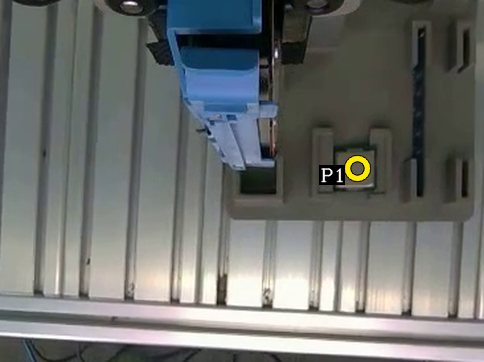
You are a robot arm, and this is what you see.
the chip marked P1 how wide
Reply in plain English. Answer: The real-world width of the chip marked P1 is close to 1.3 in.
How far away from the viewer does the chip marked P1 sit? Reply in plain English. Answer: From where the picture was taken, the chip marked P1 is about 16.9 in away.
